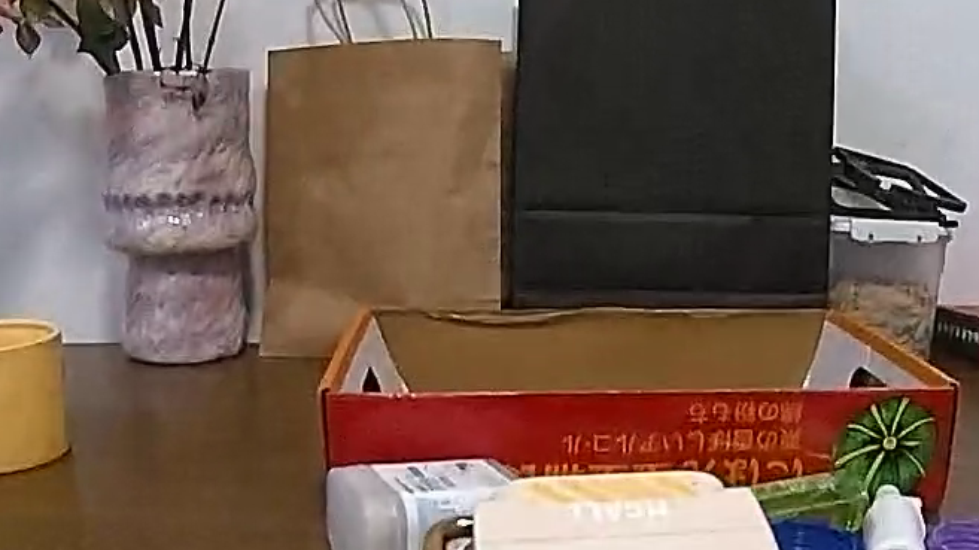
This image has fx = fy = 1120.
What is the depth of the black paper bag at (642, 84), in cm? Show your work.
Physical span: about 25.3 cm
Edges: (514, 84), (833, 84)
Span in the image = 833 - 514 = 319 px
Depth = focal length * physical span / span in the image = 1120 * 25.3 / 319 = 88.8 cm
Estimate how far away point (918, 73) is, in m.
0.980
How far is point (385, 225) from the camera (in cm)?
89.4
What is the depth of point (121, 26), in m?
0.788
